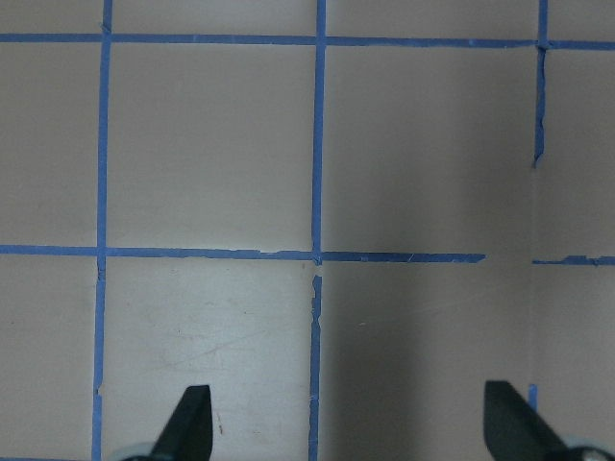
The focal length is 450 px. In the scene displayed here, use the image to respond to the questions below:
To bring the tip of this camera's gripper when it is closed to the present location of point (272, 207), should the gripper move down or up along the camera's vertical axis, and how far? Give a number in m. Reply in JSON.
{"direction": "up", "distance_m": 0.085}

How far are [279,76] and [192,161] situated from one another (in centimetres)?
13.5

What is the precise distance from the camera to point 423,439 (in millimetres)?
493

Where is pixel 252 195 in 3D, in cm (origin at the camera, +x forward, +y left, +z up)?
(49.6, 6.4, 4.1)

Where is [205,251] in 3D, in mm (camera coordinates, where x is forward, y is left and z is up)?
(496, 117, -21)

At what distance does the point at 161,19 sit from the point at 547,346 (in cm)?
56.2

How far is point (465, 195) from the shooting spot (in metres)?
0.494

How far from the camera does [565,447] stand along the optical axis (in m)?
0.112

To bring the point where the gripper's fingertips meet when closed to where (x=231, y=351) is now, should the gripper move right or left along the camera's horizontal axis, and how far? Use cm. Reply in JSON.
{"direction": "left", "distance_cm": 10.0}

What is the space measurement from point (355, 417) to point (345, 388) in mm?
34

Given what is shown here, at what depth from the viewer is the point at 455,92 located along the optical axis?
0.495 m

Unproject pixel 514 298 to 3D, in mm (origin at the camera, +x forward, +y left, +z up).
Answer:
(493, -226, -73)

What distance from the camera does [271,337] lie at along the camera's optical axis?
49.5cm

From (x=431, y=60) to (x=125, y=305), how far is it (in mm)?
437

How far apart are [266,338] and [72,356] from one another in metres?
0.218

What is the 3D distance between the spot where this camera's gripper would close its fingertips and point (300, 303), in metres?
0.336

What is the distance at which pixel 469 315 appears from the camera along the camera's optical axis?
493 millimetres

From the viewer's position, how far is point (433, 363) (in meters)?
0.493

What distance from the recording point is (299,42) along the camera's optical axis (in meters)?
0.497

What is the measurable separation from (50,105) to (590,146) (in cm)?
60.4

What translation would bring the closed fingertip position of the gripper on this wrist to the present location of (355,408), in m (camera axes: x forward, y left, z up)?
(0.334, -0.037, -0.138)

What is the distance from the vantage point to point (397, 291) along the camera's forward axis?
1.621ft
